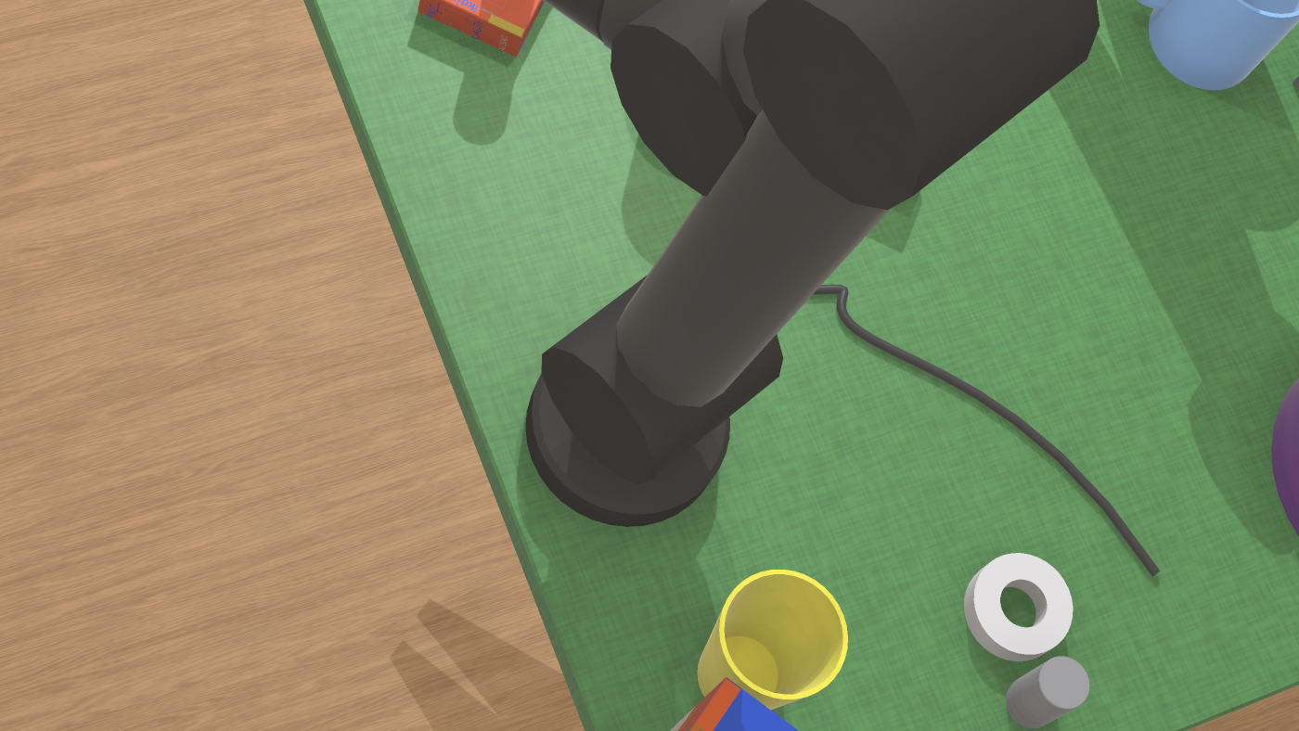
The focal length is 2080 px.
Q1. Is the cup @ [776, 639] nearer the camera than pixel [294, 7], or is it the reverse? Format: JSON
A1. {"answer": "cup @ [776, 639]"}

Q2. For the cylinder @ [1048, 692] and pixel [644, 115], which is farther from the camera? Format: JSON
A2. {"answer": "cylinder @ [1048, 692]"}

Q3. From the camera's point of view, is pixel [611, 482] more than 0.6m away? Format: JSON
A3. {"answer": true}

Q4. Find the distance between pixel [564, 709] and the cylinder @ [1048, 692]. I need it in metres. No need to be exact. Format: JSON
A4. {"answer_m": 1.0}

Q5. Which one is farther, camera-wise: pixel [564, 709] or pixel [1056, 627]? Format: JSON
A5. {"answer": "pixel [564, 709]"}

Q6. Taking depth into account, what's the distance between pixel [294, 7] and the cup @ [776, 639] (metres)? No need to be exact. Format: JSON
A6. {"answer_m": 1.4}

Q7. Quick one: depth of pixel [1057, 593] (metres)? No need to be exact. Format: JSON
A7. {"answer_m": 1.4}

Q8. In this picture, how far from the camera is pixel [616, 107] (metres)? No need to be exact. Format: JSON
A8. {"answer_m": 1.4}

